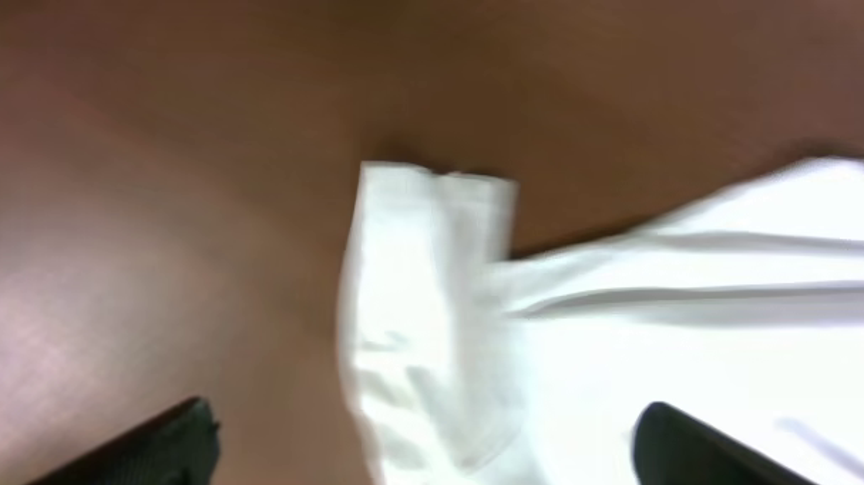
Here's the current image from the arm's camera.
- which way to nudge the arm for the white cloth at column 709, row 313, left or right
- Right
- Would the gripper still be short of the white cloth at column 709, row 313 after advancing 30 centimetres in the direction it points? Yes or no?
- No
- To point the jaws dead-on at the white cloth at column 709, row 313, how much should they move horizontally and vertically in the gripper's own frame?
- Right 16.8 centimetres, then down 7.4 centimetres
